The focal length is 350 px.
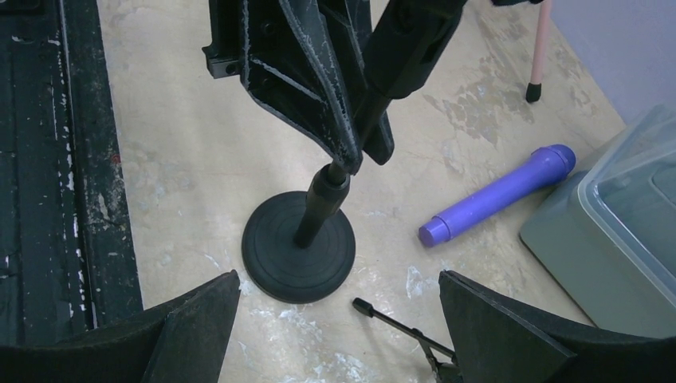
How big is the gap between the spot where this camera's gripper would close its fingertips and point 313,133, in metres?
0.08

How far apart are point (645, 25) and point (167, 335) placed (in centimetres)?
70.4

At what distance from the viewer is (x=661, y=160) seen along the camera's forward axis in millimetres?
270

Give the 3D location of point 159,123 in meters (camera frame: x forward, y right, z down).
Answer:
(0.359, -0.193, -0.076)

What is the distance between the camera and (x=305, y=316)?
0.32 meters

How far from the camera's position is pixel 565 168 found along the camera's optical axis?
414 mm

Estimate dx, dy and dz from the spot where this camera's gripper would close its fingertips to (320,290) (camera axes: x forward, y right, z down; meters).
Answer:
(0.173, -0.020, 0.051)

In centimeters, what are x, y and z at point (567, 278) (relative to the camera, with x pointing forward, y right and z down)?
(37.1, 24.1, 8.9)

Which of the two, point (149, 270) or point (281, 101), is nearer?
point (281, 101)

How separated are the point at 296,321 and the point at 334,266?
2.37 inches

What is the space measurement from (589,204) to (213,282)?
1.059ft

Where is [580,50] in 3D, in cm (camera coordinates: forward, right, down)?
(58.9, 40.8, -25.0)

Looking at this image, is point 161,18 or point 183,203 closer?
point 183,203

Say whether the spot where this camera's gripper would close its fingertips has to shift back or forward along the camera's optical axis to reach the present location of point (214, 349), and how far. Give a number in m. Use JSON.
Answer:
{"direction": "back", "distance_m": 0.032}

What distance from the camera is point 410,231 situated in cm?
37.9

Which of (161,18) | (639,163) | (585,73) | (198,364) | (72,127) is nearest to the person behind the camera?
(198,364)

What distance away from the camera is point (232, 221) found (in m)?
0.34

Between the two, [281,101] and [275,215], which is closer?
[281,101]

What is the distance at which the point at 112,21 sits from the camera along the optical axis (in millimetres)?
395

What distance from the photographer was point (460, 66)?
507mm

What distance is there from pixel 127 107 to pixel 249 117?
123 mm

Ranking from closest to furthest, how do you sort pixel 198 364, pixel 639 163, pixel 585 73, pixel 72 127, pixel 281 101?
pixel 198 364 < pixel 281 101 < pixel 639 163 < pixel 72 127 < pixel 585 73

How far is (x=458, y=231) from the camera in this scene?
0.36 metres

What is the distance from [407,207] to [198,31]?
328 millimetres

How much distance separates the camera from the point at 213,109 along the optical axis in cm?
38.1

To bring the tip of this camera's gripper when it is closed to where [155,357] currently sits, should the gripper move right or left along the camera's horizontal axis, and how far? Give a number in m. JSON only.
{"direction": "left", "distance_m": 0.041}

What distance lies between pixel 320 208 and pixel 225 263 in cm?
14.1
